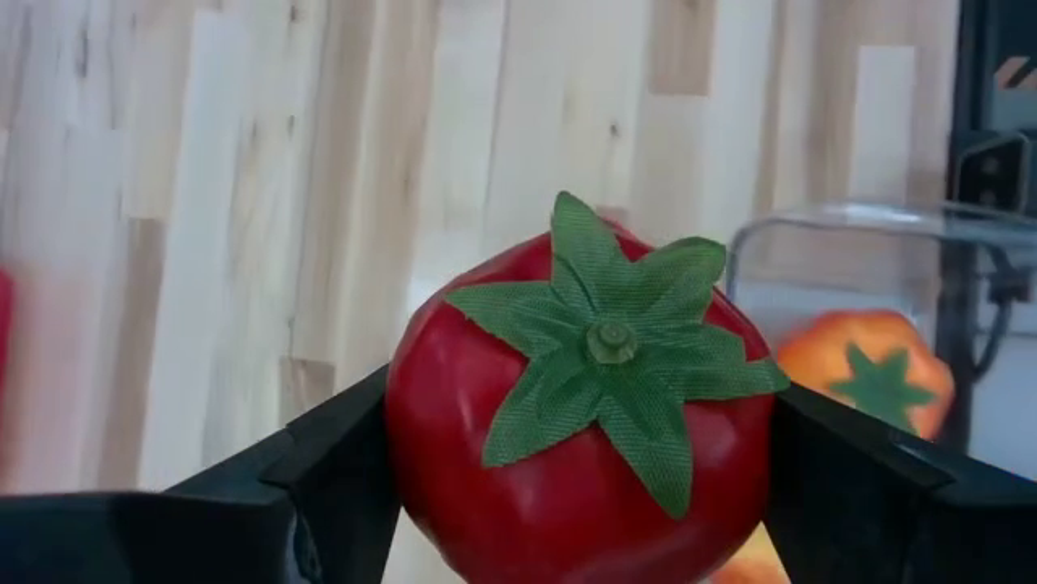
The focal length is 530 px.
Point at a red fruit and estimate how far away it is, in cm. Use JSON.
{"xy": [548, 502], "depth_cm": 6.6}
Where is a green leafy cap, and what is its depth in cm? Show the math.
Position in the image: (627, 356)
Edges: (454, 306), (734, 398)
Apparent size = sqrt((734 - 454)**2 + (398 - 306)**2) = 295 px
Real size ~ 4.1 cm
Depth = focal length * real size / apparent size = 530 * 4.1 / 295 = 7.4 cm
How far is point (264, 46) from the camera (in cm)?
35.3
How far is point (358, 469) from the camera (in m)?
0.075
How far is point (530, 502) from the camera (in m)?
0.066
